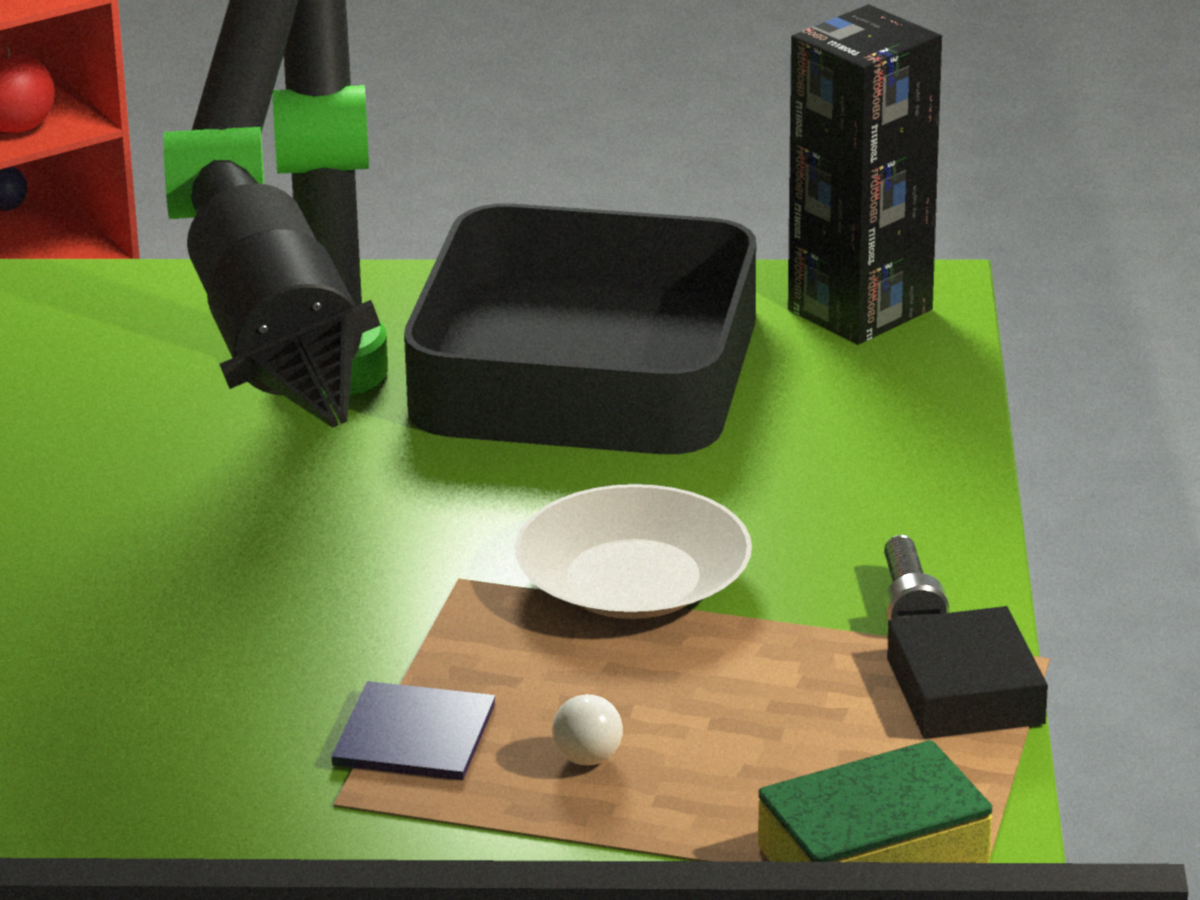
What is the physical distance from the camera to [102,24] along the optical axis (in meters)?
3.459

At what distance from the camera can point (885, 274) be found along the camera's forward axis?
8.718 feet

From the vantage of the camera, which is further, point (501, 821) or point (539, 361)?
point (539, 361)

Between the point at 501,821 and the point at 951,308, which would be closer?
the point at 501,821

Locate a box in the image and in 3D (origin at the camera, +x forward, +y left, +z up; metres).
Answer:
(966, 672), at (2.269, -0.214, -0.130)

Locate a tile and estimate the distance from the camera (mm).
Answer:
(414, 730), 2266 mm

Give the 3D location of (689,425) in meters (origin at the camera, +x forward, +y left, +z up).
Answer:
(2.537, -0.058, 0.016)

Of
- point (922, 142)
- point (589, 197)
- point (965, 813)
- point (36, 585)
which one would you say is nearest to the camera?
point (965, 813)

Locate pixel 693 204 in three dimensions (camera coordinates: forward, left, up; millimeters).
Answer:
(4221, -102, 267)

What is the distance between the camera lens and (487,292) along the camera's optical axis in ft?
8.970

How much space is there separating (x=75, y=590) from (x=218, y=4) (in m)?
2.361

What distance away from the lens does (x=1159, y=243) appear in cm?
412.9

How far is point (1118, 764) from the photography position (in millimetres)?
3318

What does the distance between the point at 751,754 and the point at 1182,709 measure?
3.974 feet

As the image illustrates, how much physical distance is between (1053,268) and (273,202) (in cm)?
186.3

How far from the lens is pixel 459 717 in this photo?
7.470 ft

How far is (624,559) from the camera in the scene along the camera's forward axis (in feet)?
7.961

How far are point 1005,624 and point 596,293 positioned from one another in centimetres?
52.9

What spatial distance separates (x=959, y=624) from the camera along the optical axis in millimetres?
2313
